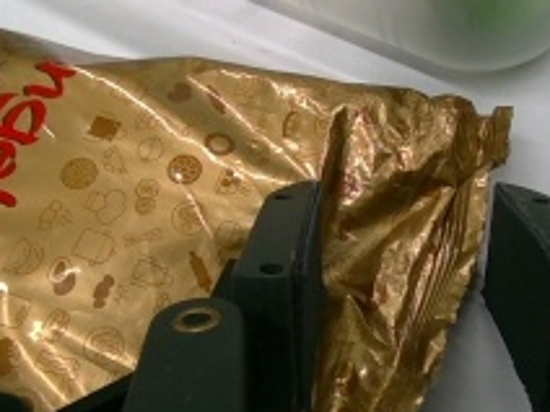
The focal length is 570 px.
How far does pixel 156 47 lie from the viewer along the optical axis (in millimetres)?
164

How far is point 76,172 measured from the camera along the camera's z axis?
114mm

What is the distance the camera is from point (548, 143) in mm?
118

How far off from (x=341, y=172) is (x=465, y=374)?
4.1cm

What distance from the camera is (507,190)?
8.8cm

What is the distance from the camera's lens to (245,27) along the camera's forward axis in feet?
0.53

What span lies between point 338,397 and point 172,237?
1.46 inches

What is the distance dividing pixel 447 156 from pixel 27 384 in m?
0.08

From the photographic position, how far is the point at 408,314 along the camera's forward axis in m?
0.09

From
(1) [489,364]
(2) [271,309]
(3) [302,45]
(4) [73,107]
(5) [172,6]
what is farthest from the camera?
(5) [172,6]

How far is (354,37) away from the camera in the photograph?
5.66 inches

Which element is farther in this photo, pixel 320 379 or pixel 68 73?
pixel 68 73

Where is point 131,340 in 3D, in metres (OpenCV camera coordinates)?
(-0.022, 0.021, 0.091)

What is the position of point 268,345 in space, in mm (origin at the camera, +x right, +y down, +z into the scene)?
(-1, 18, 72)

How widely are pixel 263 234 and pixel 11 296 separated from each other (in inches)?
2.16

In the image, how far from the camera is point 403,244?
0.10 meters

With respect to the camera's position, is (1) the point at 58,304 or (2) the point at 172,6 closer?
(1) the point at 58,304

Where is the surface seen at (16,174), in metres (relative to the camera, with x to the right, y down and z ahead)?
(-0.049, -0.006, 0.117)

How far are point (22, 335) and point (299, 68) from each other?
88 mm

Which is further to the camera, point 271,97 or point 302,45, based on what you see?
point 302,45

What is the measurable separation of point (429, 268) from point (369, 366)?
19 mm

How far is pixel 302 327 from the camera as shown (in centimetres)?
7.2

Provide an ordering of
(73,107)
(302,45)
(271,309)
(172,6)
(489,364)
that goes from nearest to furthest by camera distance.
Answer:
(271,309) → (489,364) → (73,107) → (302,45) → (172,6)
